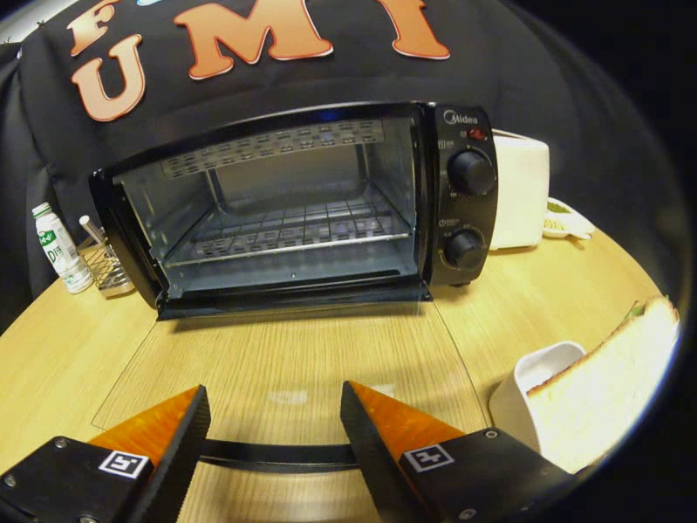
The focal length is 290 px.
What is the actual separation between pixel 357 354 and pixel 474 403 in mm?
104

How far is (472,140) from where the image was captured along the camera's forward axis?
0.580 feet

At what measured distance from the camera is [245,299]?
23.6 cm

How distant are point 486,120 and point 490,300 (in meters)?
0.179

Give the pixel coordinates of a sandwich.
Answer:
(605,388)

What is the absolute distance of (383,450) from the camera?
0.080 meters

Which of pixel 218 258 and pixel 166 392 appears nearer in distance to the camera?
pixel 166 392

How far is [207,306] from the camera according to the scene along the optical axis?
0.742 feet

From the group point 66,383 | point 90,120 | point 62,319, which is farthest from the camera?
point 90,120

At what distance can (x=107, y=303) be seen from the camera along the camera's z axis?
272 millimetres

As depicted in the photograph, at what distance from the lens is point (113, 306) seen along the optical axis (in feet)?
0.872

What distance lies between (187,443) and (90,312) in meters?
0.332

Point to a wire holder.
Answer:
(108, 267)

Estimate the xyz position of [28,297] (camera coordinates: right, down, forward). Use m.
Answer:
(-0.971, 0.113, 0.450)

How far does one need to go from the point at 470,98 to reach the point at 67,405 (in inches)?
36.79

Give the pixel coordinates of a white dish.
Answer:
(531, 379)

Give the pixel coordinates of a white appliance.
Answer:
[520,191]

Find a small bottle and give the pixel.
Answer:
[60, 248]

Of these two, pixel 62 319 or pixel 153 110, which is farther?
pixel 153 110

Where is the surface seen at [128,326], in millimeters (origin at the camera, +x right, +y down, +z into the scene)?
(-237, 82, 237)

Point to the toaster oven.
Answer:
(309, 204)

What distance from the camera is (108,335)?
22.5cm

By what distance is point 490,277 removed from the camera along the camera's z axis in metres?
0.277
